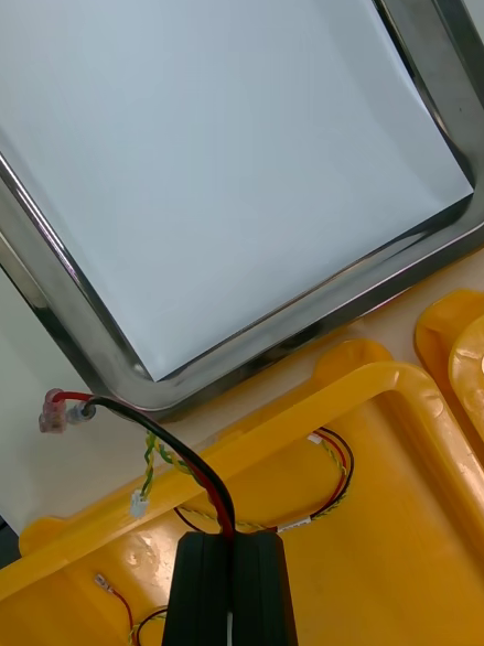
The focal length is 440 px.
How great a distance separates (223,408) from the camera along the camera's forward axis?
283 millimetres

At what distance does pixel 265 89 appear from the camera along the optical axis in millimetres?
235

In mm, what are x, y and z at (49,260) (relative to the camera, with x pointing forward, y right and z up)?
(250, -112, 36)

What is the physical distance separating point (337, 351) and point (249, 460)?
90 millimetres

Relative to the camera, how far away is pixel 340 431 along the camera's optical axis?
0.281m

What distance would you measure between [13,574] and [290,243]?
0.808ft

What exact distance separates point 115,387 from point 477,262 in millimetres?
222

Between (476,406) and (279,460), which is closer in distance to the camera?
(476,406)

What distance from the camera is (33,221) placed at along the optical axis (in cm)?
25.3

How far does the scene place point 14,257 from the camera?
0.232m

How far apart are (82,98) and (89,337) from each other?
0.133m

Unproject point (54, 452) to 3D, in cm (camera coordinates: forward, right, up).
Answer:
(29.8, -13.1, -9.1)

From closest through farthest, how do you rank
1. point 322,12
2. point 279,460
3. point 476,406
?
1. point 476,406
2. point 322,12
3. point 279,460

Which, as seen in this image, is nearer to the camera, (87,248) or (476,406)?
(476,406)

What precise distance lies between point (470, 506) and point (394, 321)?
0.108 m

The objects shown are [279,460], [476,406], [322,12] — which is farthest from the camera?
[279,460]

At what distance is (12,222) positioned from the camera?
0.240 metres

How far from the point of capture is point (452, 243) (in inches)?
8.71

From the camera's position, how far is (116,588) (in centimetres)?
31.6

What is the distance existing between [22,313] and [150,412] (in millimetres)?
108

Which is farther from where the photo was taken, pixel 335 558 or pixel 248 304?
pixel 335 558

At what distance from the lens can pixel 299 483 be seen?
29.0 cm

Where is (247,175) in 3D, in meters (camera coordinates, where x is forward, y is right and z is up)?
(0.245, 0.003, 0.082)
